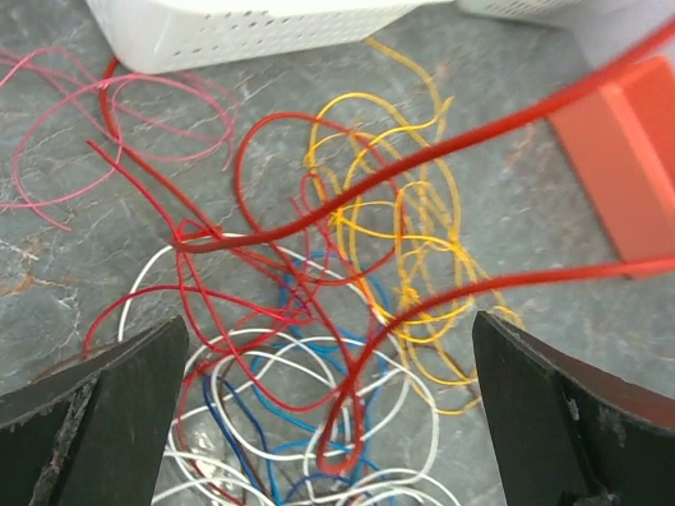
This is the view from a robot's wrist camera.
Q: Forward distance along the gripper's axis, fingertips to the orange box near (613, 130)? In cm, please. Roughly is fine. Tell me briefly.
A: 30 centimeters or so.
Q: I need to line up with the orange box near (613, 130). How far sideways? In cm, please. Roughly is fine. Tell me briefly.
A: Probably 26 centimeters right.
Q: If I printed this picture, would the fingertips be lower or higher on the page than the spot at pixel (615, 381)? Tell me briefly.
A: The fingertips are higher in the picture.
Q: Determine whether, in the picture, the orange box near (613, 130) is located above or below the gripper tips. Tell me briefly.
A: The orange box near (613, 130) appears above the gripper tips in the picture.
